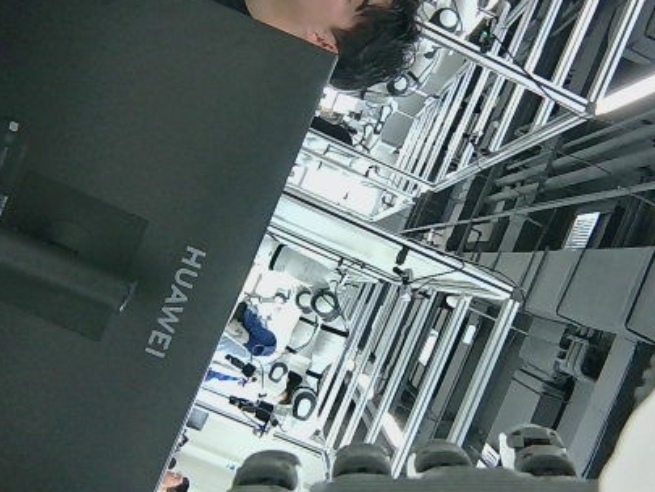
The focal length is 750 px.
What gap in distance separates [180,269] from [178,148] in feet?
0.361

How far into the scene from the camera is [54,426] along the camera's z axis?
0.706m

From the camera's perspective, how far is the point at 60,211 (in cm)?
70.0

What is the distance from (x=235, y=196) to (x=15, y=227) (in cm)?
20.4

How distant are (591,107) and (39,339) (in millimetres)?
2012

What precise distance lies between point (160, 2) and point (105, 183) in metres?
0.172

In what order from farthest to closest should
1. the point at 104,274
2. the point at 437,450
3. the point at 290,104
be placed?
the point at 290,104 → the point at 104,274 → the point at 437,450

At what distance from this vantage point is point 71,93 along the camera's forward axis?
0.701 metres

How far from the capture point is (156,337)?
2.286 feet

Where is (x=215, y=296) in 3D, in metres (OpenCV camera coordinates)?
(-0.102, 0.047, 0.695)

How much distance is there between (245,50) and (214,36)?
0.101ft

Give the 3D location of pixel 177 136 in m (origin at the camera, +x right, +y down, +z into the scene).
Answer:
(-0.135, -0.099, 0.694)

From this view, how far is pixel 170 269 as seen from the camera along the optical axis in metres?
0.694

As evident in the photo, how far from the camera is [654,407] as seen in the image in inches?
3.62

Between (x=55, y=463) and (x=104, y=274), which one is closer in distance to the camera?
(x=104, y=274)

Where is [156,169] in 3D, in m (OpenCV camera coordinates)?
(-0.154, -0.069, 0.694)

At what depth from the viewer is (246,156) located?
692 mm

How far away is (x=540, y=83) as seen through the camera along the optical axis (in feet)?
7.540

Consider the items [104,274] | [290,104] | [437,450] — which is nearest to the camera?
[437,450]

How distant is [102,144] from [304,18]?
0.714 meters

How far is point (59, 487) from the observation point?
27.93 inches

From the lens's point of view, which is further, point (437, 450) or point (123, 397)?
point (123, 397)
